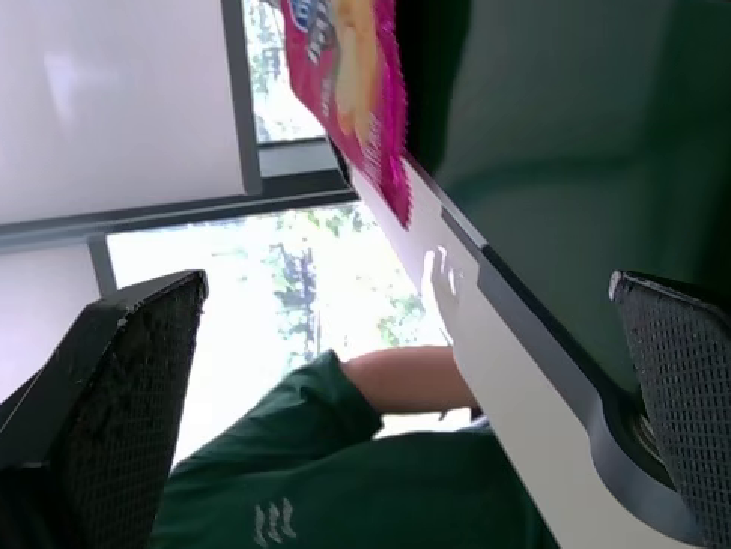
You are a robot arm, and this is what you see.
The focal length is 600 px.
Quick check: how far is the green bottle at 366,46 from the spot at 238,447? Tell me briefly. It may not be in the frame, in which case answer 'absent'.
absent
